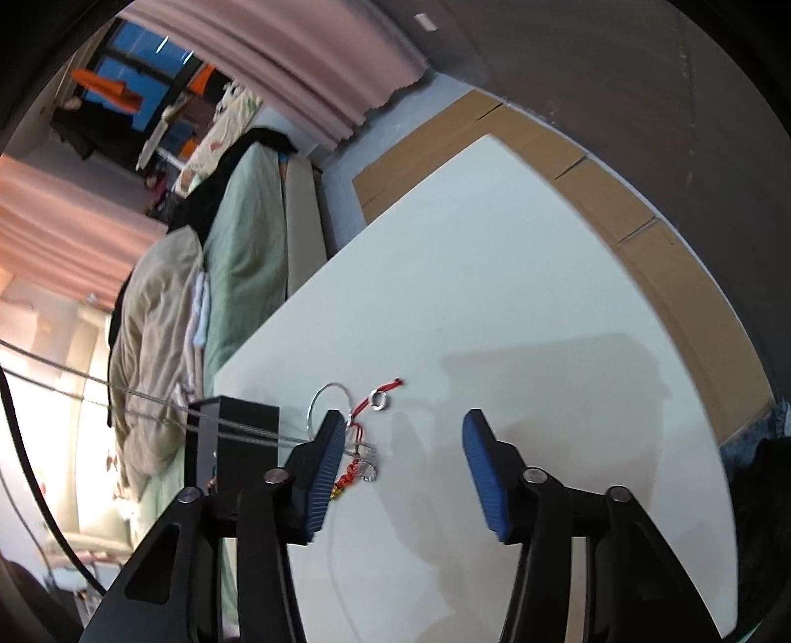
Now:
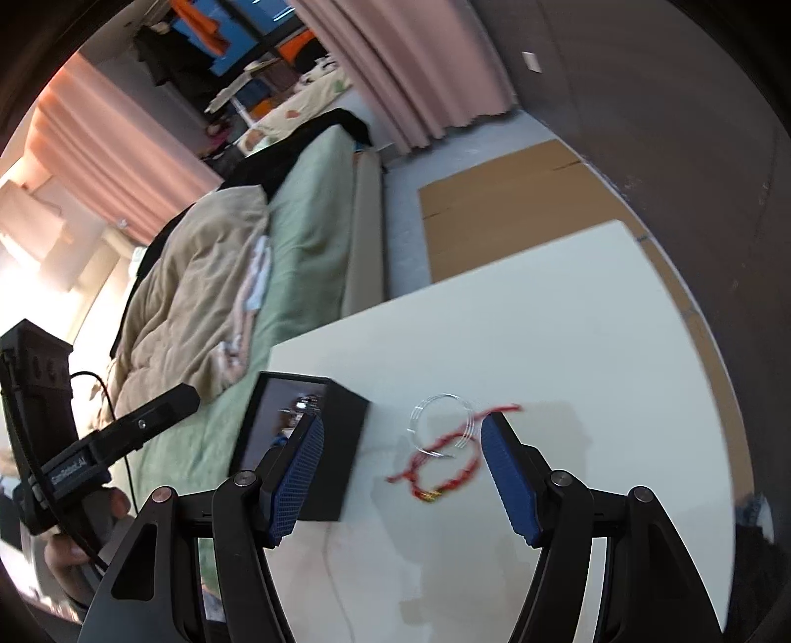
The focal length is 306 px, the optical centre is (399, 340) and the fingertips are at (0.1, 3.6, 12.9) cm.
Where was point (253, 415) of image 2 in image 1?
[192, 445]
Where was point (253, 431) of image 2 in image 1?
[197, 461]
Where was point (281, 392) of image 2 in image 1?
[205, 419]
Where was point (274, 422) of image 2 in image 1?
[209, 447]
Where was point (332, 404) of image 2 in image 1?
[228, 422]
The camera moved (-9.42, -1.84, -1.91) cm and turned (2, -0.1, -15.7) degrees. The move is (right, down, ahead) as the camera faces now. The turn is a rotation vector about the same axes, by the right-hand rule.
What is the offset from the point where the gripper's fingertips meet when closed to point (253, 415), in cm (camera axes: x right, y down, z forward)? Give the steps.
Same point in image 1: (192, 445)
Lens distortion: too large to triangulate
Estimated depth ≈ 27.2 cm
Right of the camera ≈ -14.5 cm
Down from the camera ≈ 7.4 cm
From the fingertips = (right, down, depth) − fingertips = (-14.5, 7.4, 27.2) − (0.1, 3.6, 12.9) = (-14.6, 3.8, 14.3) cm
Between the fingers? no
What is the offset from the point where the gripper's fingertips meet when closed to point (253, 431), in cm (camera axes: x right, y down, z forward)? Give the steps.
Same point in image 1: (197, 461)
Lens distortion: too large to triangulate
Estimated depth ≈ 27.0 cm
Right of the camera ≈ -14.6 cm
Down from the camera ≈ 9.1 cm
From the fingertips = (right, down, depth) − fingertips = (-14.6, 9.1, 27.0) − (0.1, 3.6, 12.9) = (-14.7, 5.5, 14.1) cm
Between the fingers? no
